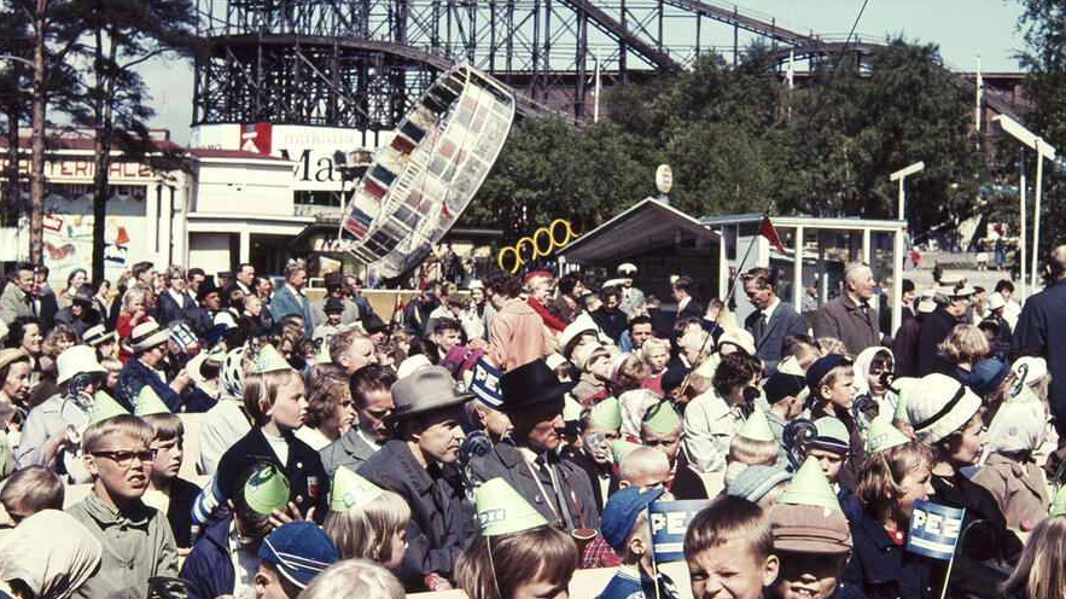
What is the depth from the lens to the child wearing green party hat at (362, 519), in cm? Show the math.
Opposite edges: (323, 524), (407, 547)
Actual size across the view ≈ 25.8 cm
Apparent size = √((407 - 323)² + (547 - 524)²) = 87 px
Focal length ≈ 1350 px
Depth = focal length · actual size / apparent size = 1350 · 25.8 / 87 = 400.3 cm
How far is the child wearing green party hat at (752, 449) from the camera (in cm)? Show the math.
Opposite edges: (723, 478), (780, 447)
Actual size across the view ≈ 26.9 cm
Apparent size = √((780 - 723)² + (478 - 447)²) = 65 px
Depth = focal length · actual size / apparent size = 1350 · 26.9 / 65 = 558.7 cm
